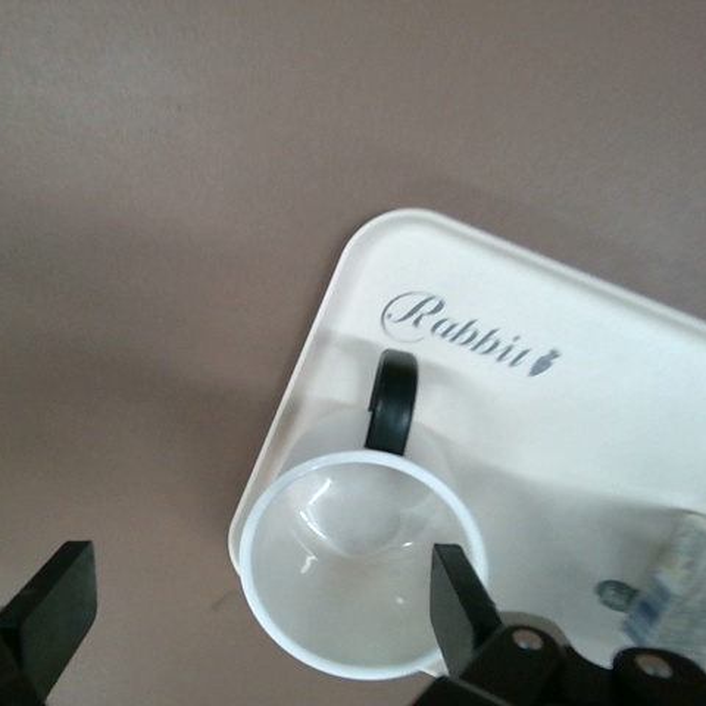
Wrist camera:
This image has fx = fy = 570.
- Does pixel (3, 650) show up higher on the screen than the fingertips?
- No.
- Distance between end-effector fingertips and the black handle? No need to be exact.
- Roughly 0.09 meters.
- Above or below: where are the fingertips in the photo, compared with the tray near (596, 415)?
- Below.
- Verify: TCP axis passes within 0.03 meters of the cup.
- No.
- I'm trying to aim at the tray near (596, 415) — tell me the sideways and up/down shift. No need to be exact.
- Right: 0.16 meters and up: 0.02 meters.
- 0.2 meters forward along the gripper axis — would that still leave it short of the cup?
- No.
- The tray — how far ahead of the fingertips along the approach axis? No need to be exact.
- Roughly 0.12 meters.
